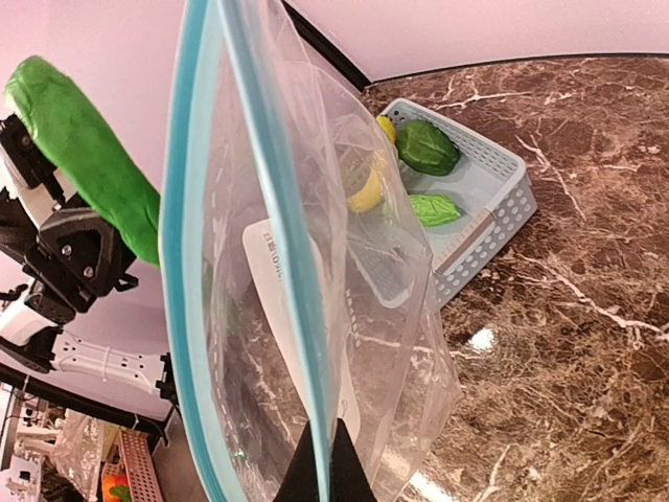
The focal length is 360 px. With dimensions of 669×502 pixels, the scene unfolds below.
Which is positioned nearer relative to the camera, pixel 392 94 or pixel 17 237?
pixel 17 237

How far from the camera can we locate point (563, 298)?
0.301m

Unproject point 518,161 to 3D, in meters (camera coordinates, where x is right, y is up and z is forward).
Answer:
(0.194, 0.090, 0.314)

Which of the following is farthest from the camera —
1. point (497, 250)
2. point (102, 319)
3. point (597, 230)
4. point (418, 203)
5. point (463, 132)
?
point (102, 319)

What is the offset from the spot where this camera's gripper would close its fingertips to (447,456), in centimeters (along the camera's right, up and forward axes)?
(12.6, -15.7, 21.8)

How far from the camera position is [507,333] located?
0.332 m

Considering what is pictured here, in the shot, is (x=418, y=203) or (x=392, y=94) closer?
(x=418, y=203)

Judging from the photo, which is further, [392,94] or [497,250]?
[392,94]

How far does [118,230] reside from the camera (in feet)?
0.579

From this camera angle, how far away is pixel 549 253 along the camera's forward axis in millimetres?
333

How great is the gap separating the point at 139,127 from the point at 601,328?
2.574ft

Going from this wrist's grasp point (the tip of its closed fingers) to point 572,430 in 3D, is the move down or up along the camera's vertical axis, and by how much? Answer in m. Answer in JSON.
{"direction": "down", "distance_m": 0.107}

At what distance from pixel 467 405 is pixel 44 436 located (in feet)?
4.423

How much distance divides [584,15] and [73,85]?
1.950ft

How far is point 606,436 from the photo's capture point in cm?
21.2

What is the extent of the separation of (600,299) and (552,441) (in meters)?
0.141

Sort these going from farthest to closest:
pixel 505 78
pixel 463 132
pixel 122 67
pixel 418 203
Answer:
1. pixel 122 67
2. pixel 505 78
3. pixel 418 203
4. pixel 463 132

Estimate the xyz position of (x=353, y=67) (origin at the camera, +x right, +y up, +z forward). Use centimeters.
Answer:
(7.3, 46.2, 81.7)

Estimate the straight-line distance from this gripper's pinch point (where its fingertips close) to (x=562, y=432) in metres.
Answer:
0.283

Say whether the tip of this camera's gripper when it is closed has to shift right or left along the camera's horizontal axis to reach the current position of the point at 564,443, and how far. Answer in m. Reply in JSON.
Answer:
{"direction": "right", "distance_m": 0.213}

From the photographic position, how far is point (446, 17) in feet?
1.686

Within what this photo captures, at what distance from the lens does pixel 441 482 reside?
0.983 feet

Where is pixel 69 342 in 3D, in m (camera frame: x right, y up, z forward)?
(-0.410, -0.146, 0.463)

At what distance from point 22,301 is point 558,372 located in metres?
0.600

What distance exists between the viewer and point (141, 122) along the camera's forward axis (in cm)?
61.4

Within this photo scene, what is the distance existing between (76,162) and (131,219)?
0.142ft

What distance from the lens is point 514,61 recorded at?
0.491 meters
